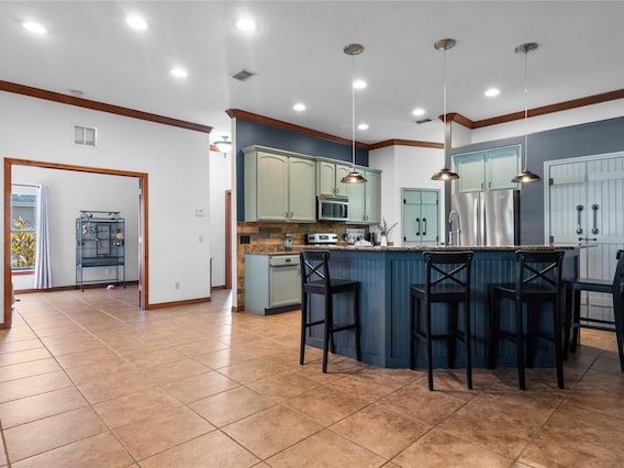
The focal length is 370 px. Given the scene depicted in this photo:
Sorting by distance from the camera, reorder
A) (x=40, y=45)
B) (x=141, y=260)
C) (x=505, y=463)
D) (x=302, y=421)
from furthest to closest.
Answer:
1. (x=141, y=260)
2. (x=40, y=45)
3. (x=302, y=421)
4. (x=505, y=463)

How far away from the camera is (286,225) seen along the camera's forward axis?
646 cm

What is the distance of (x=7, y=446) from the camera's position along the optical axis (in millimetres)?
2113

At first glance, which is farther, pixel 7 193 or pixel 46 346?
pixel 7 193

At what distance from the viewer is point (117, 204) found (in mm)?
8963

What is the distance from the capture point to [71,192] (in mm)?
8342

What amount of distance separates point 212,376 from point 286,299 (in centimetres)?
256

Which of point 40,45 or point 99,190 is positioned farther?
point 99,190

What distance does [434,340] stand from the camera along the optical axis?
300 cm

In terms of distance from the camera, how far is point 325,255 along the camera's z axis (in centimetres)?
319

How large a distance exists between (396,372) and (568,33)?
11.6 ft

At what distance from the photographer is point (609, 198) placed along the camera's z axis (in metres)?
4.50

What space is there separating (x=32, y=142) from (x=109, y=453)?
4.51 m

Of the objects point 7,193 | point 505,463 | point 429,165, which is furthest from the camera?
point 429,165

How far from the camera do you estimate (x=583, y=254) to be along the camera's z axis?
465 centimetres

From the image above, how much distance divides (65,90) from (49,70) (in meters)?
0.61

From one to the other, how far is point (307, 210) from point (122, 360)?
3.63m

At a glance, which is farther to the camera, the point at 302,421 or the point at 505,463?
the point at 302,421

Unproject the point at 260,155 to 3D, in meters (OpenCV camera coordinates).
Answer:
(-0.77, -1.20, 5.67)

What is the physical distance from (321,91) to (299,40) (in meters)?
1.36

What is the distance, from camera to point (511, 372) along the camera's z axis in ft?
9.96

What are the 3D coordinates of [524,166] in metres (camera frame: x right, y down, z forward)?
(3.06, -0.97, 5.19)

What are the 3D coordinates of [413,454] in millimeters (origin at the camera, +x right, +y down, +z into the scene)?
(534, 1153, 1915)
